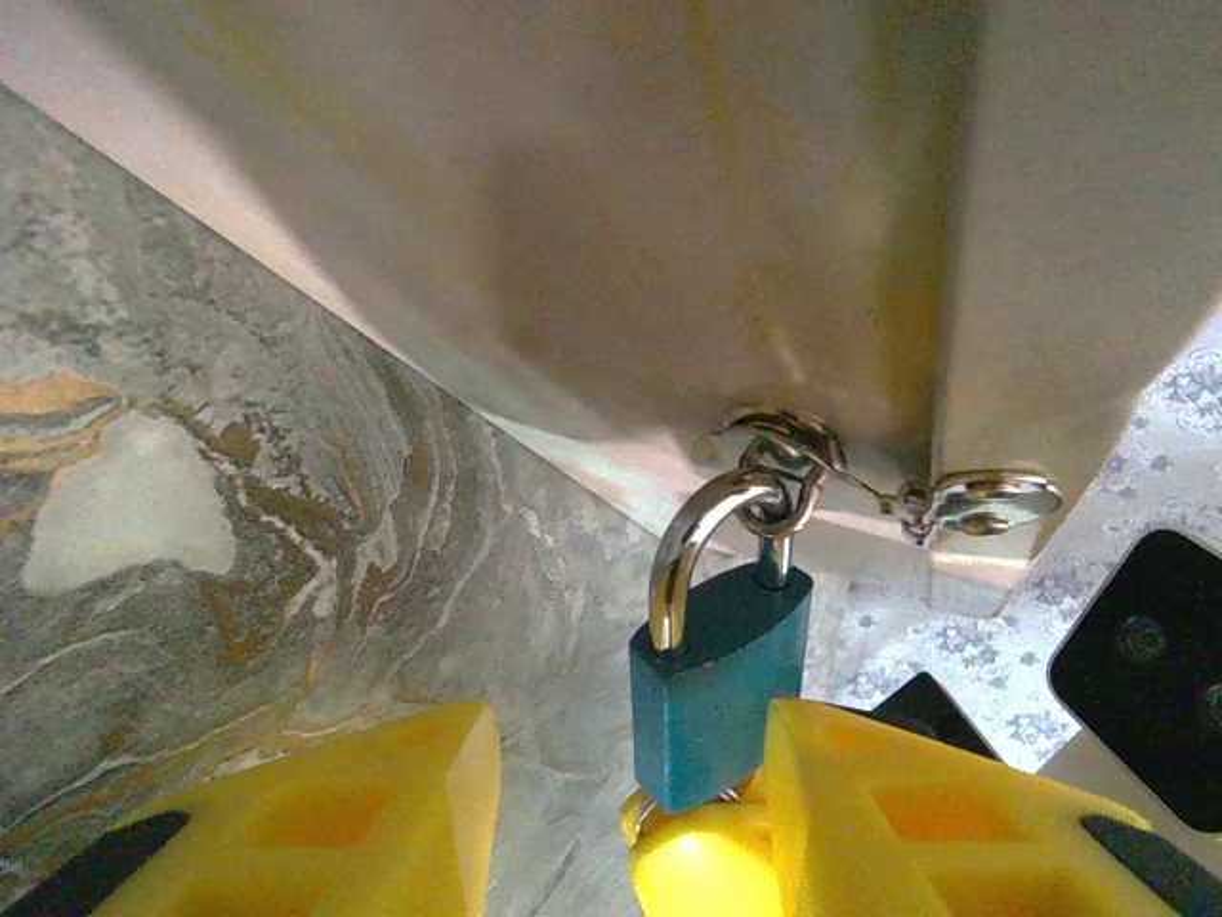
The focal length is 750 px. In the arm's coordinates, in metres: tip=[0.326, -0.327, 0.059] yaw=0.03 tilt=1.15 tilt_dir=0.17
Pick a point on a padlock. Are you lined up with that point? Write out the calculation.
Padlock: at (716, 667)
Where the gripper would land if lowered straight down: (630, 741)
Offset right in the image: about 0.006 m
Offset up in the image: about 0.010 m
Image right, in the arm's axes = (cos(yaw), sin(yaw)) = (cos(0.03), sin(0.03)) = (1.000, 0.030)
Image up, in the arm's axes = (-sin(yaw), cos(yaw)) = (-0.030, 1.000)
Move = offset right * image right + offset up * image up = 0.006 * (1.000, 0.030) + 0.010 * (-0.030, 1.000) = (0.006, 0.010) m
Goal = tip + move = (0.326, -0.327) + (0.006, 0.010) = (0.332, -0.317) m
Distance to move = sqrt(0.006^2 + 0.010^2) = 0.012 m
Lined up (within 0.02 m)? 0.012 < 0.02, so yes
